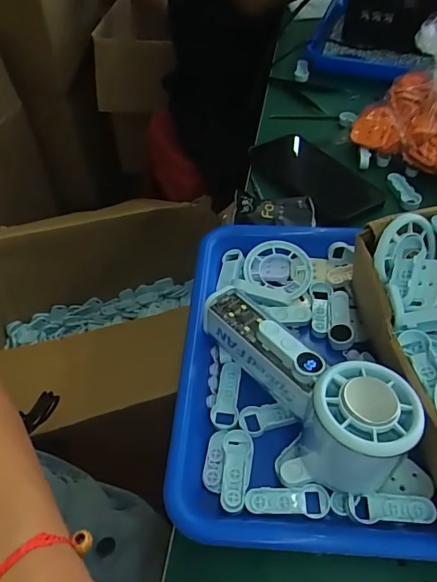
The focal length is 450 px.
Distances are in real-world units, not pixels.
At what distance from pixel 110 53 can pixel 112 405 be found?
923mm

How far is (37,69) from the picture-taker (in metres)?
1.171

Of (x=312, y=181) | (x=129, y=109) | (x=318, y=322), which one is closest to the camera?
(x=318, y=322)

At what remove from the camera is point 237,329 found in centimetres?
29.5

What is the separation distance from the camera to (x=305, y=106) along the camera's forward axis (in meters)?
0.535

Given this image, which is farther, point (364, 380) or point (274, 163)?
point (274, 163)

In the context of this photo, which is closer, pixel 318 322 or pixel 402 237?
pixel 402 237

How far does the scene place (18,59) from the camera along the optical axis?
1.169 meters

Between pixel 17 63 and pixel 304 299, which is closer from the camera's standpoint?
pixel 304 299

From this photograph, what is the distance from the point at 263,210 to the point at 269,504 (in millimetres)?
235

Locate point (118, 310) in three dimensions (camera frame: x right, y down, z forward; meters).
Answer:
(-0.192, 0.038, 0.866)

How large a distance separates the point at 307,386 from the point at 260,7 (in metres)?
0.714

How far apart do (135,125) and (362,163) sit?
2.810 feet

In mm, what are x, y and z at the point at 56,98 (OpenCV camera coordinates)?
(-441, -524, 1224)

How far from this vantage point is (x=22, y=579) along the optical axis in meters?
0.180

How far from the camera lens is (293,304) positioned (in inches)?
13.85

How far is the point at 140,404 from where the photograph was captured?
511 mm

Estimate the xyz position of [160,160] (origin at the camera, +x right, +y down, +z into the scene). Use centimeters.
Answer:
(-16.2, -36.3, 124.4)

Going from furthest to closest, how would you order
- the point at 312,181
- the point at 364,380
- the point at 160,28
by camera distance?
the point at 160,28 → the point at 312,181 → the point at 364,380

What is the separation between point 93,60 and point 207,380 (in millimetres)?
1013

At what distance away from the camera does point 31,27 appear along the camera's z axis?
111.1cm

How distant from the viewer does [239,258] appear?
1.254ft
